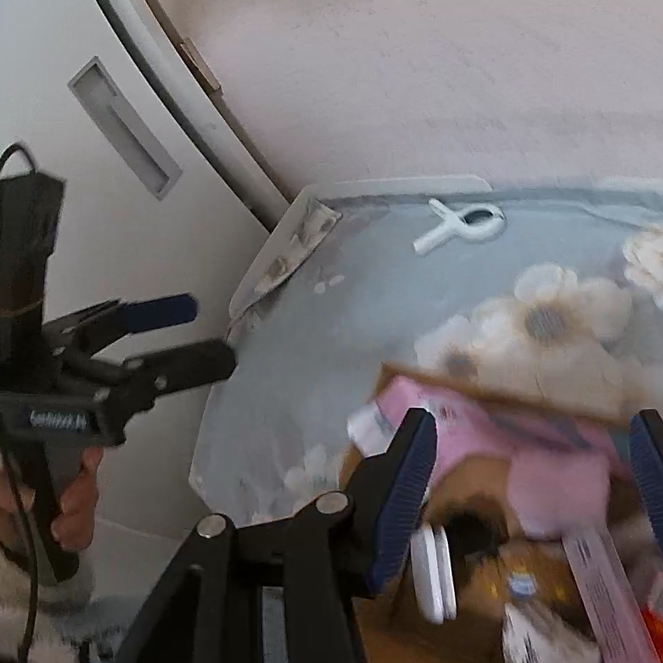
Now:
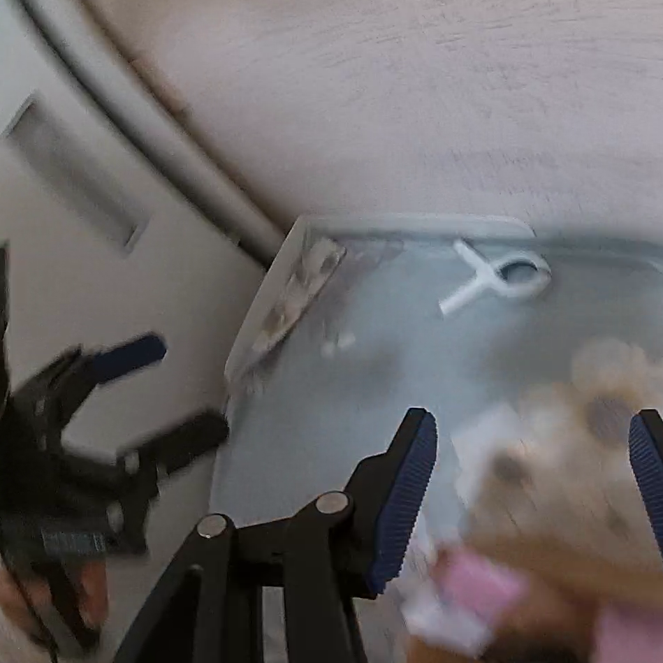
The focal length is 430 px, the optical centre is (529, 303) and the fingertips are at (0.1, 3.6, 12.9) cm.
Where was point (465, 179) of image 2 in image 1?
[437, 144]
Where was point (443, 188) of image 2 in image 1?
[420, 153]
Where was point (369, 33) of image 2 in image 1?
[368, 27]
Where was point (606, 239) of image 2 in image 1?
[546, 188]
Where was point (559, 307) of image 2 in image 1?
[509, 243]
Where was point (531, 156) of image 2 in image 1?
[486, 121]
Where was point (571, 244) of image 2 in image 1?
[518, 193]
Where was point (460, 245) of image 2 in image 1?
[433, 201]
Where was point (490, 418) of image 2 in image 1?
[448, 326]
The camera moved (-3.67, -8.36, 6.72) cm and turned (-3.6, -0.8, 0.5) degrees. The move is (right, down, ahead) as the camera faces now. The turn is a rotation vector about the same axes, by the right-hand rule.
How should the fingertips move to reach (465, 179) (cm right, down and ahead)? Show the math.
In image 1: (437, 144)
Lens distortion: too large to triangulate
Depth by eye: about 30.5 cm
Right of the camera: about -4.7 cm
Down from the camera: about -9.1 cm
Offset = (right, down, depth) - fingertips = (-4.7, -9.1, 30.5) - (0.1, 3.6, 12.9) = (-4.8, -12.7, 17.6) cm
Between the fingers? no
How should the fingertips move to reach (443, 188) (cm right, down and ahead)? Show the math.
In image 1: (420, 153)
Lens distortion: too large to triangulate
Depth by eye: about 32.2 cm
Right of the camera: about -6.7 cm
Down from the camera: about -8.9 cm
Offset = (right, down, depth) - fingertips = (-6.7, -8.9, 32.2) - (0.1, 3.6, 12.9) = (-6.8, -12.5, 19.3) cm
Between the fingers? no
